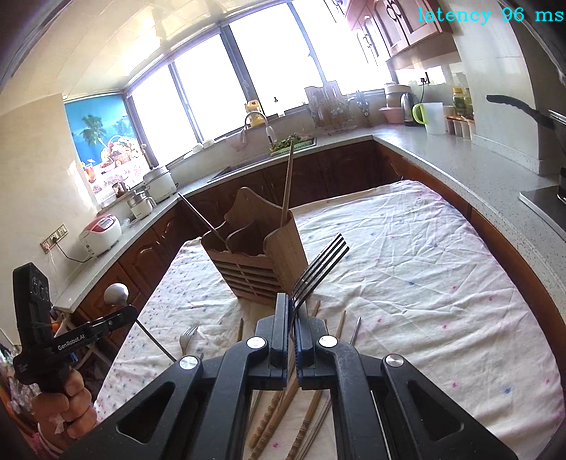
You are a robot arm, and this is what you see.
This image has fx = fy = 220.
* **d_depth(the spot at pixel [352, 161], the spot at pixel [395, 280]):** 0.90m
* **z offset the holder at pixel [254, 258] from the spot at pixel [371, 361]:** 0.21m
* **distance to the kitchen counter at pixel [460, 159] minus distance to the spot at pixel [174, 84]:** -1.11m
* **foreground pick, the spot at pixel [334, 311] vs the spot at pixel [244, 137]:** The spot at pixel [334, 311]
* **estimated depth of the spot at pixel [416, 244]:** 0.35m
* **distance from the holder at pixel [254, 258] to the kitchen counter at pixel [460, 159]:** 0.65m
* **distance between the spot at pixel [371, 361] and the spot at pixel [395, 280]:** 0.27m
